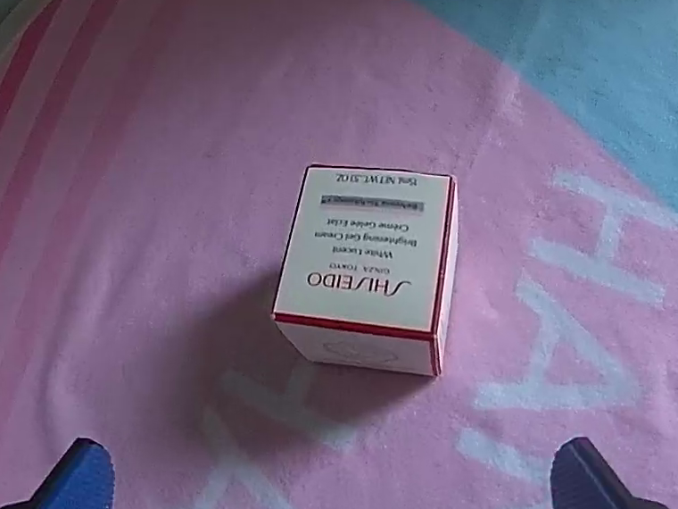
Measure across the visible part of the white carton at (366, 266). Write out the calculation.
Actual size ≈ 4.1 cm
Edges: (285, 256), (453, 277)
Apparent size = √((453 − 285)² + (277 − 256)²) = 169 px
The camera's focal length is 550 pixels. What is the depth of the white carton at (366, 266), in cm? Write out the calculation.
Depth = focal length × actual size ÷ apparent size = 550 × 4.1 ÷ 169 = 13.3 cm
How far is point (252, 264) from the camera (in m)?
0.185
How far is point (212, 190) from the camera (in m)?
0.200
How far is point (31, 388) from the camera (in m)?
0.187
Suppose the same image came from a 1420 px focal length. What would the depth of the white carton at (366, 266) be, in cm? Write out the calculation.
Depth = focal length × actual size ÷ apparent size = 1420 × 4.1 ÷ 169 = 34.4 cm
